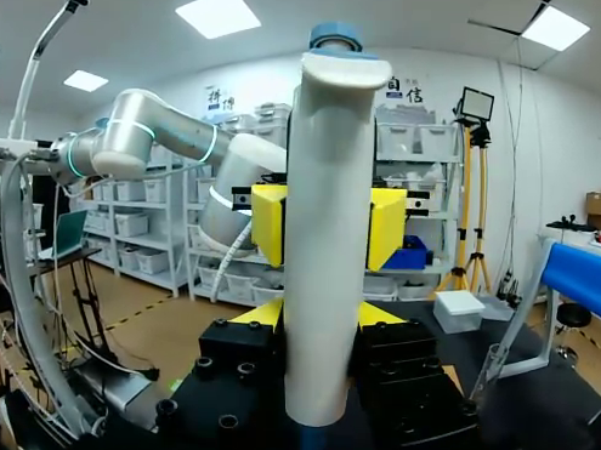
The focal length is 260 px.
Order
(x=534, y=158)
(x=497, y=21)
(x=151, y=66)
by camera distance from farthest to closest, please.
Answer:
1. (x=151, y=66)
2. (x=534, y=158)
3. (x=497, y=21)

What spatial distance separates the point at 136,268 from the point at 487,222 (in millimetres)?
3956

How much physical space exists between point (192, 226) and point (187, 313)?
809mm

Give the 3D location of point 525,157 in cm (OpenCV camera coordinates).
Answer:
(231.5, -66.3, 181.8)

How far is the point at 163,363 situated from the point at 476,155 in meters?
3.079

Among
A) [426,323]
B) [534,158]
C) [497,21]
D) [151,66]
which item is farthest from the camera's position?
[151,66]

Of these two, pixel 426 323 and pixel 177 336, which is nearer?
pixel 426 323

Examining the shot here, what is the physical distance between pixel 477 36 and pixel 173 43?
307.7 cm

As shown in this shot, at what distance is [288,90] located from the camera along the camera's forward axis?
7.848 feet

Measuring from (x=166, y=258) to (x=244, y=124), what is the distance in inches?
74.13

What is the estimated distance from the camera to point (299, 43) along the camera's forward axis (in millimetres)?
2153

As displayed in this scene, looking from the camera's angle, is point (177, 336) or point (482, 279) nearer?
point (177, 336)

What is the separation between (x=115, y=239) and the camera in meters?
2.857

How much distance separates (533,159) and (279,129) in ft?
8.591

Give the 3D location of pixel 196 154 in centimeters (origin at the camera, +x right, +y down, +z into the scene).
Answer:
(-26.0, -16.9, 57.9)

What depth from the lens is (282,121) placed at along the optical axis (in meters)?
1.920

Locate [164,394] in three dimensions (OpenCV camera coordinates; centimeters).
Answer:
(-77.9, 96.4, 105.4)

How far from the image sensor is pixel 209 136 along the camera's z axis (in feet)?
1.875

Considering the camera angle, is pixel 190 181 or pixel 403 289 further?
pixel 190 181

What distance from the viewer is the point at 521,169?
1.851m

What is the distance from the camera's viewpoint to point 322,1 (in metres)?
1.465

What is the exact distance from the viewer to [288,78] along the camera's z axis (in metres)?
2.375

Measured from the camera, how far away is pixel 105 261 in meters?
2.868
